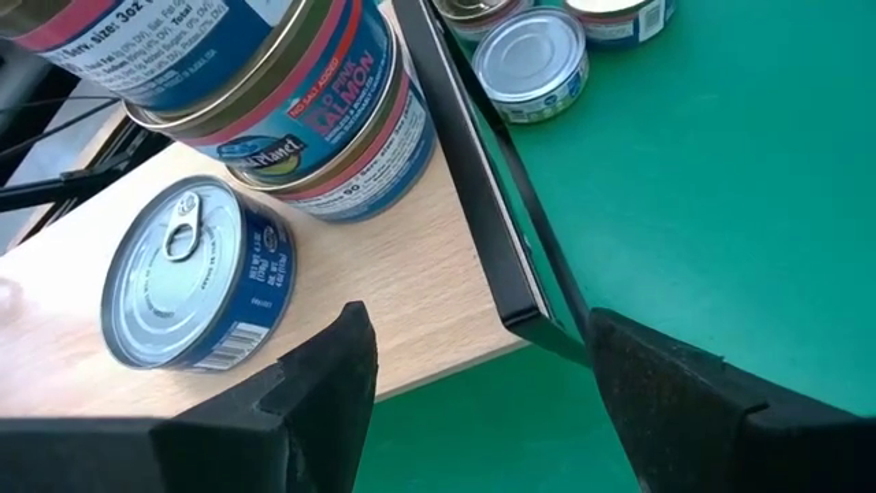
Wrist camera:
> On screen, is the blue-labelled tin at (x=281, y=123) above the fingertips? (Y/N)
Y
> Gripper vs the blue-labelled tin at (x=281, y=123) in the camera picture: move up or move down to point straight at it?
up
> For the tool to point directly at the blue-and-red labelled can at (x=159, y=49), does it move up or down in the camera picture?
up
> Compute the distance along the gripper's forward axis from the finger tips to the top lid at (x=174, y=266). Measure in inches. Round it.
3
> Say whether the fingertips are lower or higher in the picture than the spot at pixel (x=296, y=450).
higher
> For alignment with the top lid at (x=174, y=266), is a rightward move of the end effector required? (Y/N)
N
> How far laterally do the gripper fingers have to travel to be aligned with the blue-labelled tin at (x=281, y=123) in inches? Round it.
left by 2
